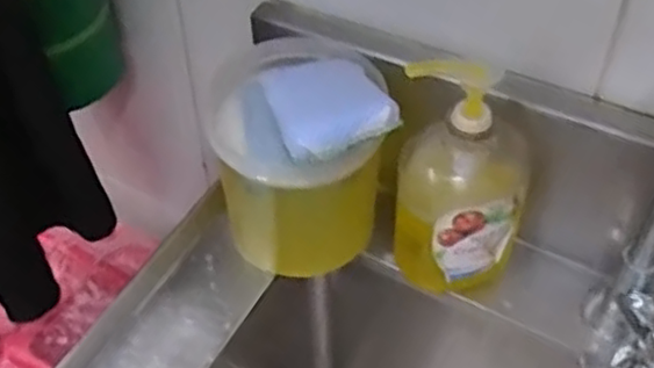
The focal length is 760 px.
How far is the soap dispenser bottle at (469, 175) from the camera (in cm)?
56.1
